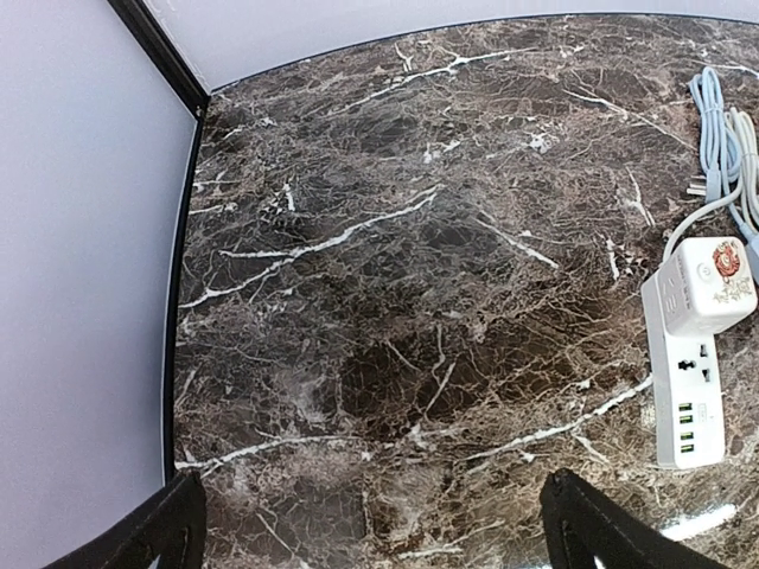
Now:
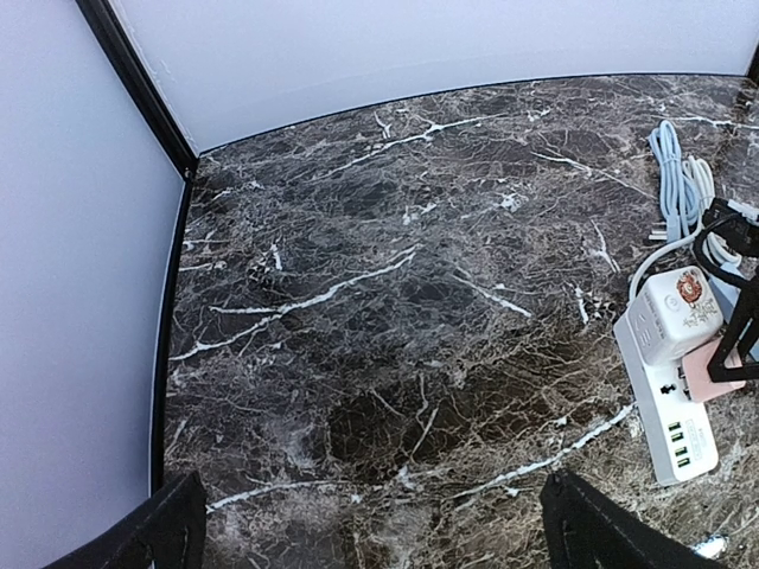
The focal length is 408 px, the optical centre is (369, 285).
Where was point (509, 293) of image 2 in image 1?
[536, 241]
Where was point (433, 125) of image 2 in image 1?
[458, 57]
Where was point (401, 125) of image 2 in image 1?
[423, 57]
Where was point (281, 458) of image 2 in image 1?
[291, 411]
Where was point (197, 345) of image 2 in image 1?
[207, 292]
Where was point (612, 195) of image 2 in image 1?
[649, 141]
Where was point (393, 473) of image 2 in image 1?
[405, 431]
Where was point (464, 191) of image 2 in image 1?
[490, 128]
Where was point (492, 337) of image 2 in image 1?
[516, 288]
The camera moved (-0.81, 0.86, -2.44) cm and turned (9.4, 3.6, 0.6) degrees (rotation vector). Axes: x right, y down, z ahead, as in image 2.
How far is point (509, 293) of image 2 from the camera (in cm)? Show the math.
Same point in image 1: (536, 241)
Lens distortion: too large to triangulate
Depth by eye ~ 37.0 cm
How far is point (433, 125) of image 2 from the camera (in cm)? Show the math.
Same point in image 1: (458, 57)
Lens distortion: too large to triangulate
Depth by eye ~ 52.0 cm
